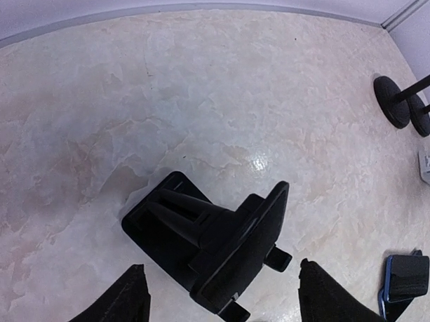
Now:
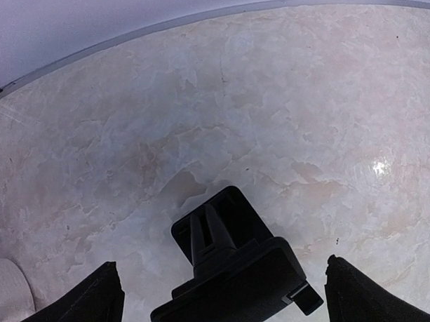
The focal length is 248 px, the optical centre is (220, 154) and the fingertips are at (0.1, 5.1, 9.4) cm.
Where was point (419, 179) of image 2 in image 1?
[327, 152]
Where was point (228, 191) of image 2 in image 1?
[177, 175]
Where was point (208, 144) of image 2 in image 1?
[142, 136]
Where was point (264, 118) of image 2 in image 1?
[192, 108]
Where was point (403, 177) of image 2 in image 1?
[315, 151]
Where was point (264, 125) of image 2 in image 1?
[193, 115]
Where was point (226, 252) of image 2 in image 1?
[227, 213]
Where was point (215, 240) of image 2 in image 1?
[201, 210]
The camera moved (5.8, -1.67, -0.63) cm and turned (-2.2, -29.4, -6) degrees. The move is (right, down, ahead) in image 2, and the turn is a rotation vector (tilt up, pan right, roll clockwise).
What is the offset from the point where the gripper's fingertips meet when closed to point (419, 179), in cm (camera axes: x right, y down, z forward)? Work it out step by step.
Same point in image 1: (327, 152)
Lens distortion: too large to triangulate
Estimated depth ≈ 19.4 cm
Right of the camera ≈ 20.2 cm
Down from the camera ≈ 2.6 cm
From the fingertips = (right, down, depth) − fingertips = (20.2, 2.6, 19.4) − (0.1, 5.1, 9.4) = (20.1, -2.5, 10.0) cm
Is that point where the fingertips would close? no
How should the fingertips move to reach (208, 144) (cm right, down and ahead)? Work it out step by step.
Same point in image 1: (142, 136)
Lens distortion: small
With the camera's turn undone = (142, 136) rotated by (2.2, 29.4, 6) degrees = (275, 126)
Parallax in x = 275 − 208 = 67 px
Pixels from centre = 275 − 220 = 55 px
Depth = (focal length × move right − pixels from centre × move ahead) ÷ parallax = (248 × 5.8 − 55 × (-0.63)) ÷ 67 = (1438.4 − (-34.65)) ÷ 67 = 1473.05 ÷ 67 = 22.0 cm
Right of the camera = (x − centre x) × depth ÷ focal length = (208 − 220) × 22.0 ÷ 248 = -1.1 cm
Down from the camera = (y − centre y) × depth ÷ focal length = (144 − 154) × 22.0 ÷ 248 = -0.9 cm
From the fingertips = (right, down, depth) − fingertips = (-1.1, -0.9, 22.0) − (0.1, 5.1, 9.4) = (-1.2, -6.0, 12.6) cm
Is that point where the fingertips would close? no
